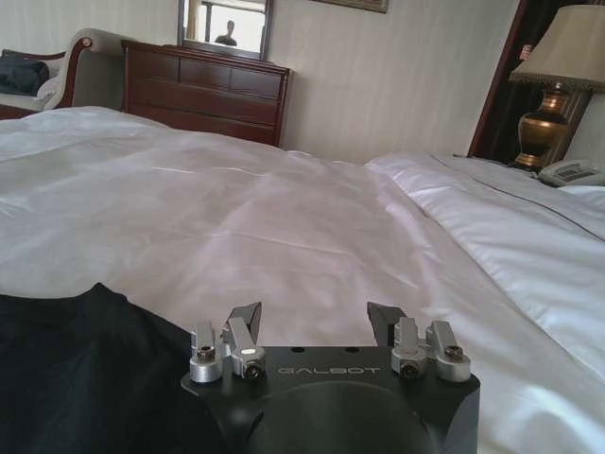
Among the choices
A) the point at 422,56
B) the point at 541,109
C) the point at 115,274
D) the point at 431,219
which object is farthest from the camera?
the point at 422,56

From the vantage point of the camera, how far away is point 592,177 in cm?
149.6

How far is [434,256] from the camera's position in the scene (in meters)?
0.56

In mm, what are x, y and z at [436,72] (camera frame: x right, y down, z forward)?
(1095, -1243, 2908)

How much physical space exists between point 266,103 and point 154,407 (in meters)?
2.57

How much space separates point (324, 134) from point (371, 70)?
0.62 metres

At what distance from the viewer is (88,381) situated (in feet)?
0.80

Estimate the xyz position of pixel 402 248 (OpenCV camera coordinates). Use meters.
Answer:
(0.163, 0.030, 0.578)

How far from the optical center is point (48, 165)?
63.0 centimetres

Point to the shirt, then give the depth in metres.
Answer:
(76, 368), 0.253 metres

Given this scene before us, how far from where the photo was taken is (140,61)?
99.52 inches

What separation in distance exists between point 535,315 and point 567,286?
50 mm

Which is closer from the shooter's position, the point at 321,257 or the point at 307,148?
the point at 321,257

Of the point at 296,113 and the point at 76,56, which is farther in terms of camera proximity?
the point at 296,113

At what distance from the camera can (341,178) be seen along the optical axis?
1007 mm

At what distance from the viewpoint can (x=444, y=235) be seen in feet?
2.15

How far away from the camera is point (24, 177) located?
565mm

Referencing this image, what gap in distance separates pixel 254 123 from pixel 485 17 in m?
1.91
